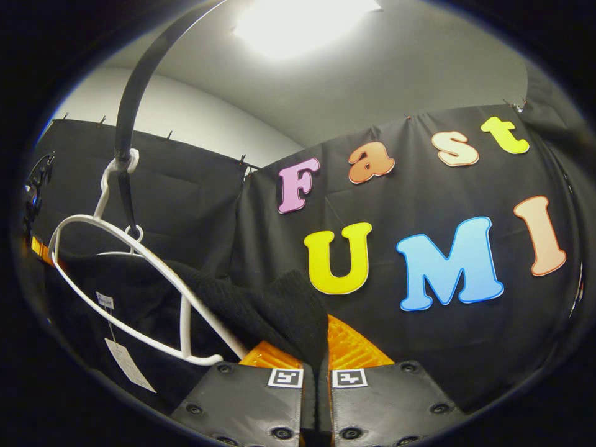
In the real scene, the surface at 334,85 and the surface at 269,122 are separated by 111.1 centimetres, point to point.
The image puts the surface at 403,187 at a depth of 68.8 centimetres.
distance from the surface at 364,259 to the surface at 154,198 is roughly 124.6 centimetres
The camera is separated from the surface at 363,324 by 56.9 centimetres.
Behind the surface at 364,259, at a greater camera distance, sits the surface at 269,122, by 174.8 centimetres.
